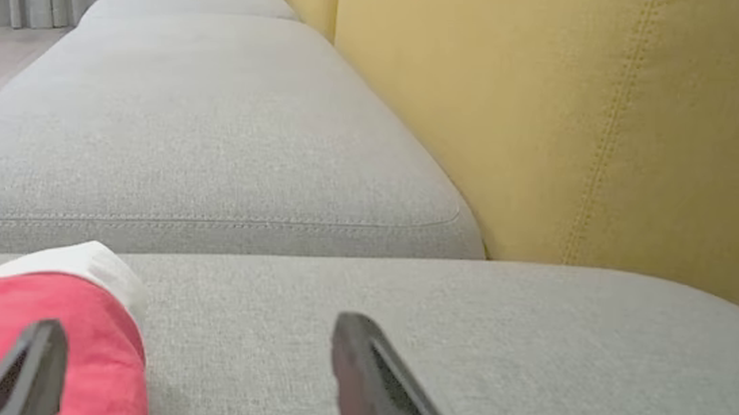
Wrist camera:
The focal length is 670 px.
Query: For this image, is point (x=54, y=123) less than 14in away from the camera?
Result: no
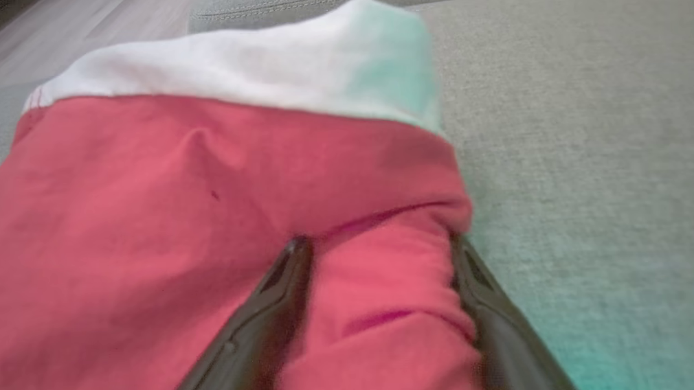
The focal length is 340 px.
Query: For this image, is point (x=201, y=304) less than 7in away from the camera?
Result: yes
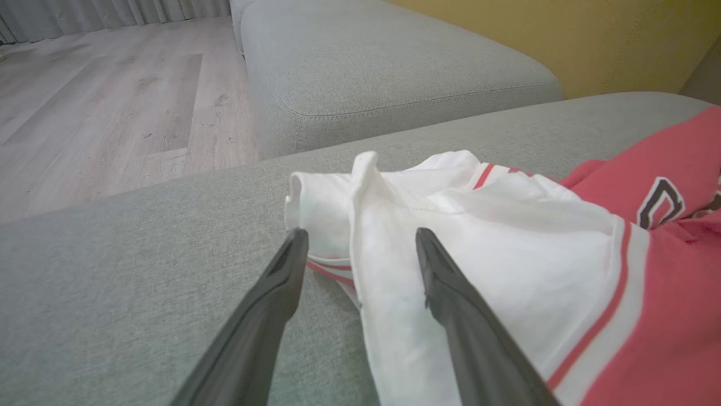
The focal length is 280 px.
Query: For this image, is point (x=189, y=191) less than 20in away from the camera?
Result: yes
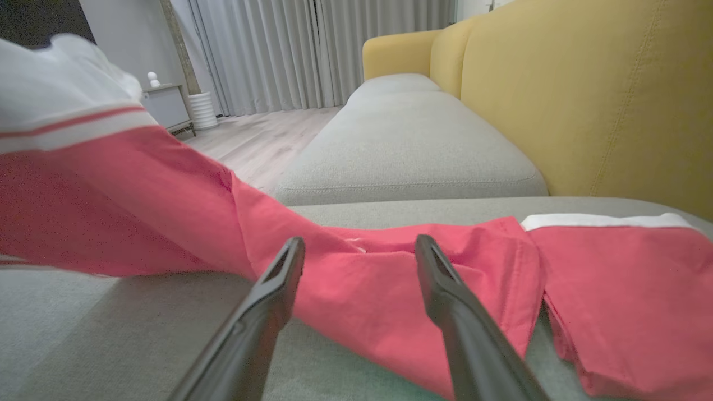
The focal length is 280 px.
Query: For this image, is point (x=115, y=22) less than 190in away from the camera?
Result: yes
